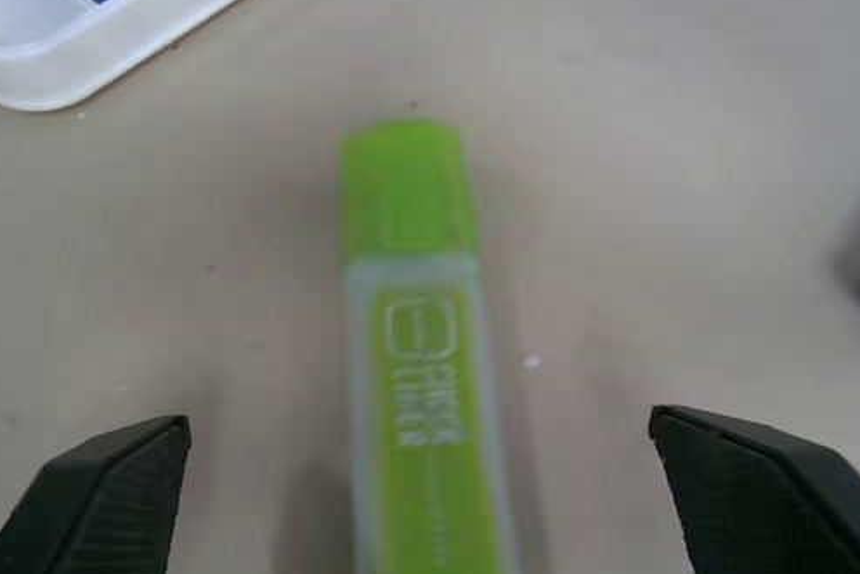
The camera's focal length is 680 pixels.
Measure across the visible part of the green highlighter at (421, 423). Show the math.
Actual span ≈ 2.3 cm
Opposite edges: (351, 426), (496, 420)
Span in the image = √((496 - 351)² + (426 - 420)²) = 145 px
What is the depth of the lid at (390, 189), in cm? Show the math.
Actual span ≈ 2.2 cm
Opposite edges: (345, 192), (466, 185)
Span in the image = √((466 - 345)² + (192 - 185)²) = 121 px
Depth = focal length · actual span / span in the image = 680 · 2.2 / 121 = 12.4 cm
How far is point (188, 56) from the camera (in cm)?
16.5
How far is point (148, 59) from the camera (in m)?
0.164
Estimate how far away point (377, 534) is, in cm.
9.9
